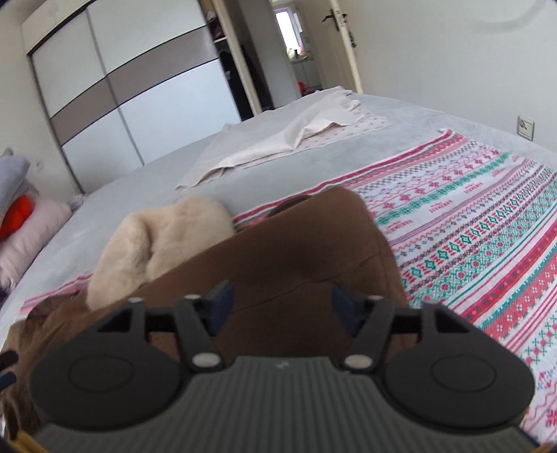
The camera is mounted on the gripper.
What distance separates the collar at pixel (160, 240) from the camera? Approximately 0.338 m
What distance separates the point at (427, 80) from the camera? Approximately 1.088 m
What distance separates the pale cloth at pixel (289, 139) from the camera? Approximately 0.602 m
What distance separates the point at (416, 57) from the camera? Approximately 1.059 m
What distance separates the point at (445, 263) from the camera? Approximately 0.208 m
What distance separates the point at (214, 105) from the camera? Approximately 1.730 m
